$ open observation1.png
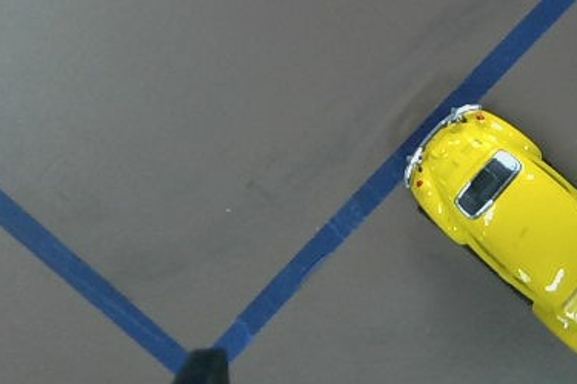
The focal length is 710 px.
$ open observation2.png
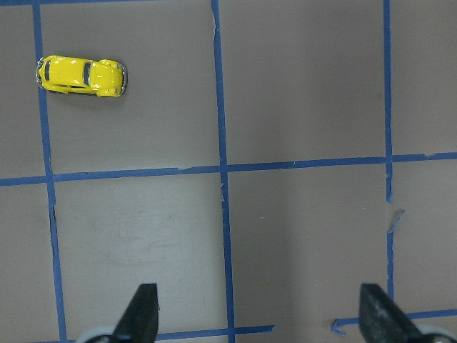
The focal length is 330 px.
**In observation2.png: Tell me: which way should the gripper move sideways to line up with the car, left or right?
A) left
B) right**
A

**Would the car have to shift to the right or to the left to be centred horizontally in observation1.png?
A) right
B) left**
B

